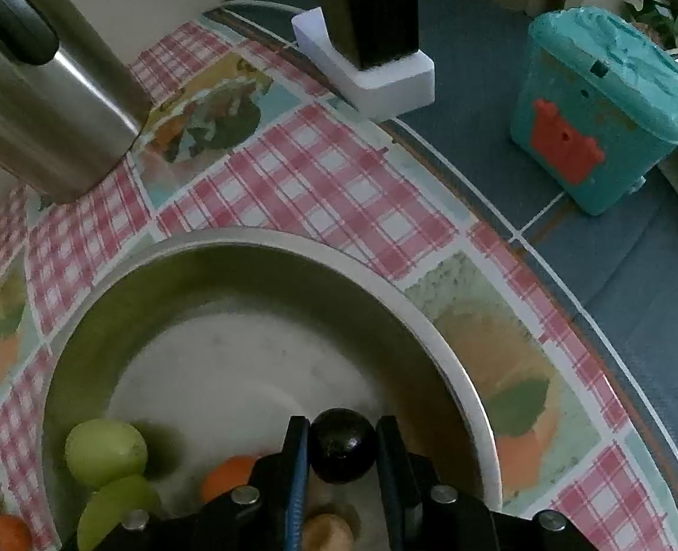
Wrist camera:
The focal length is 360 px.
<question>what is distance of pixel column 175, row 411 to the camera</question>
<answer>around 0.158 m</answer>
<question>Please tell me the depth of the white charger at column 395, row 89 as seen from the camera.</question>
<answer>around 0.178 m</answer>
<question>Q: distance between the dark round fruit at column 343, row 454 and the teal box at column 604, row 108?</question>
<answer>around 0.162 m</answer>
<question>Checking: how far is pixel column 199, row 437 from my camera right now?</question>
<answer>around 0.152 m</answer>
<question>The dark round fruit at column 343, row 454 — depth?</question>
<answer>around 0.103 m</answer>
